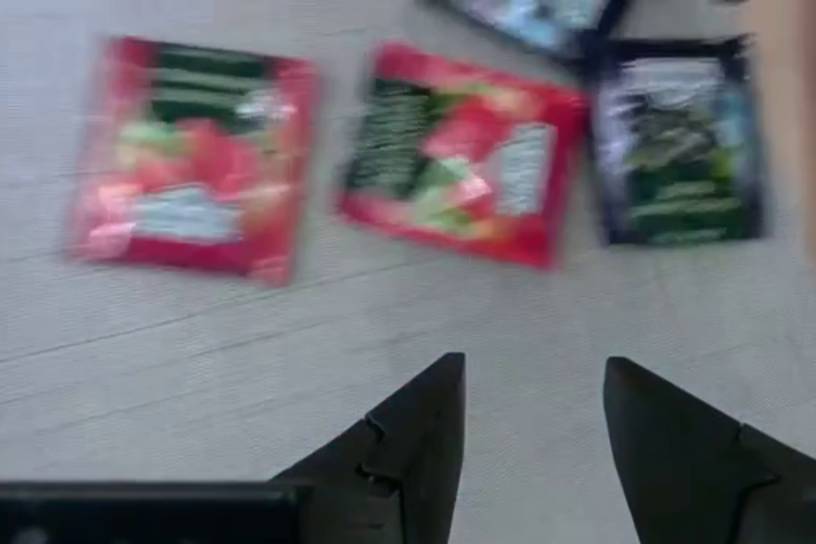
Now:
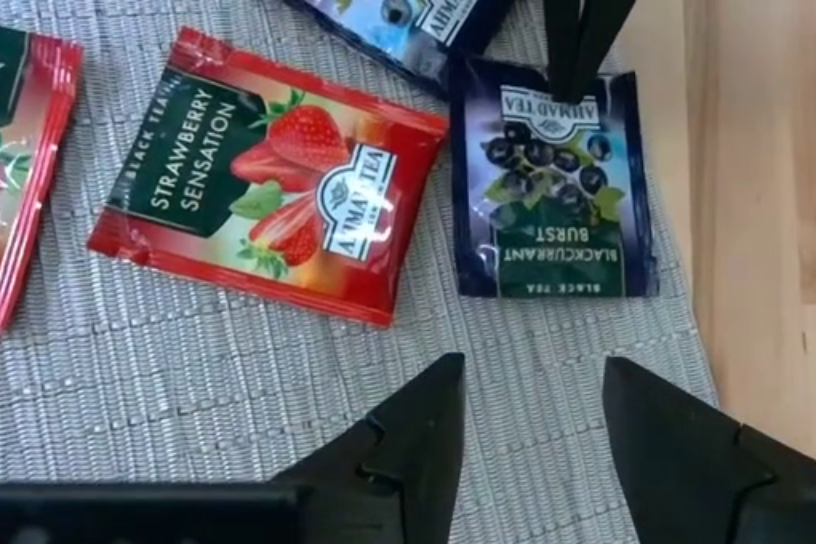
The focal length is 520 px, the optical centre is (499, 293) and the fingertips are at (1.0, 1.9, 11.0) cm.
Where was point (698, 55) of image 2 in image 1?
[808, 10]
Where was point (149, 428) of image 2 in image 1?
[370, 351]
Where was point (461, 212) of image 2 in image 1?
[601, 174]
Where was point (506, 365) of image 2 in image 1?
[644, 301]
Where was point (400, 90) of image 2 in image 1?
[550, 73]
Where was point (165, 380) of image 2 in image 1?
[382, 315]
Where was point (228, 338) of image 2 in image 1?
[427, 282]
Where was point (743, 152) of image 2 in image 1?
out of view
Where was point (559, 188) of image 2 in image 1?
[682, 148]
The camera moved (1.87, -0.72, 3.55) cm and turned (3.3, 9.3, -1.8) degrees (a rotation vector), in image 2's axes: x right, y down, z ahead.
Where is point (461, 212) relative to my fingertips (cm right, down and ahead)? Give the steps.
Same point in image 1: (601, 174)
Lens distortion: small
With the camera's turn undone = (601, 174) rotated by (-3.3, -9.3, 1.8) degrees = (518, 209)
Parallax in x = 518 - 461 = 57 px
Pixels from centre = 518 - 499 = 19 px
Depth = (focal length * move right - pixels from centre * move ahead) / parallax = (520 * 1.87 - 19 * 3.55) / 57 = (972.4 - 67.45) / 57 = 904.95 / 57 = 15.9 cm
Right of the camera = (x - centre x) * depth / focal length = (461 - 499) * 15.9 / 520 = -1.2 cm
Down from the camera = (y - centre y) * depth / focal length = (212 - 293) * 15.9 / 520 = -2.5 cm
From the fingertips = (right, down, depth) - fingertips = (-1.2, -2.5, 15.9) - (1.0, 1.9, 11.0) = (-2.2, -4.4, 4.9) cm
Would the fingertips close on that exact spot? no
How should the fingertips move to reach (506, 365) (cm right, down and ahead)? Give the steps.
Same point in image 1: (644, 301)
Lens distortion: small
With the camera's turn undone = (644, 301) rotated by (-3.3, -9.3, 1.8) degrees = (556, 333)
Parallax in x = 556 - 506 = 50 px
Pixels from centre = 556 - 499 = 57 px
Depth = (focal length * move right - pixels from centre * move ahead) / parallax = (520 * 1.87 - 57 * 3.55) / 50 = (972.4 - 202.35) / 50 = 770.05 / 50 = 15.4 cm
Right of the camera = (x - centre x) * depth / focal length = (506 - 499) * 15.4 / 520 = 0.2 cm
Down from the camera = (y - centre y) * depth / focal length = (365 - 293) * 15.4 / 520 = 2.1 cm
From the fingertips = (right, down, depth) - fingertips = (0.2, 2.1, 15.4) - (1.0, 1.9, 11.0) = (-0.8, 0.2, 4.4) cm
Would the fingertips close on that exact spot? no
